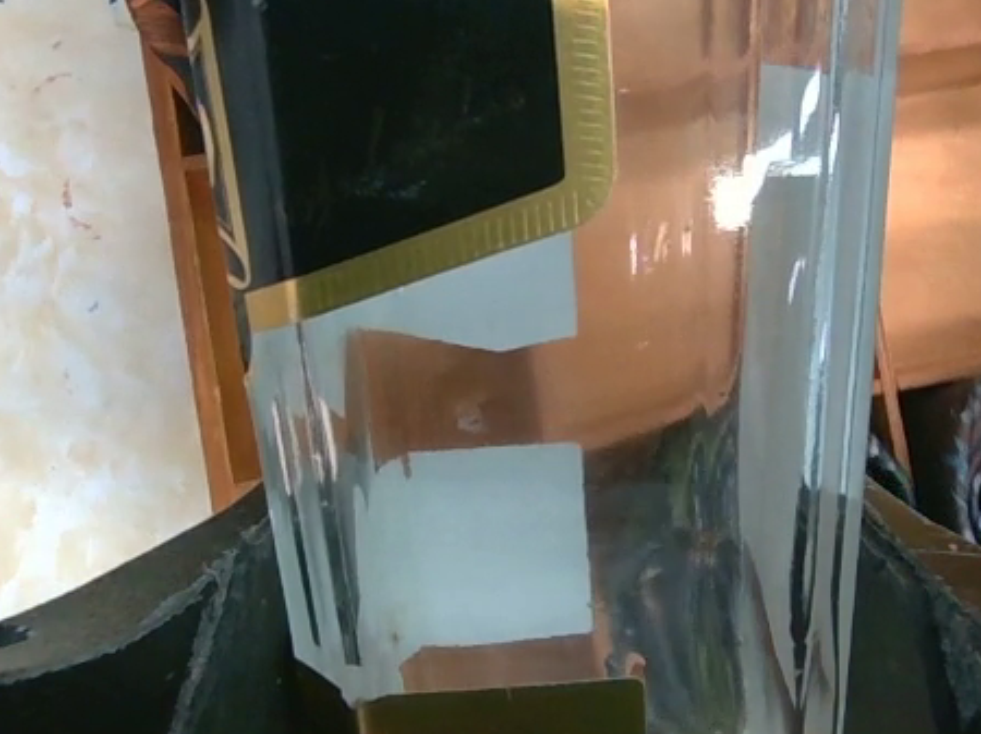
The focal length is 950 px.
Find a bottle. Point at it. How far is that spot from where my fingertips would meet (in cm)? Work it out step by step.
Where the fingertips would meet: pixel (575, 466), depth: about 14.9 cm
Bottle: pixel (543, 22), depth: about 7.9 cm
Ahead = object depth - fingertip depth = 7.9 - 14.9 = -7.0 cm
Right of the fingertips: about -0.3 cm
Down from the fingertips: about -4.6 cm
Total distance = sqrt(ahead^2 + right^2 + down^2) = sqrt((-7.0)^2 + (-0.3)^2 + (-4.6)^2) = 8.4 cm
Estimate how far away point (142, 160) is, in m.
0.287
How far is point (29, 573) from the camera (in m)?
0.282
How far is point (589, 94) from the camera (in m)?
0.080
